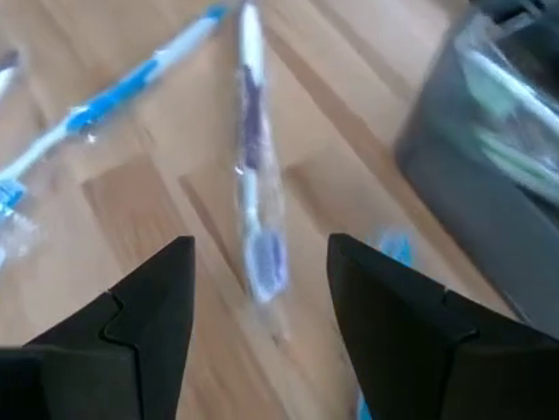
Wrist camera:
Can you estimate how wide the purple-headed toothbrush near x=254, y=188 actually is? 19 mm
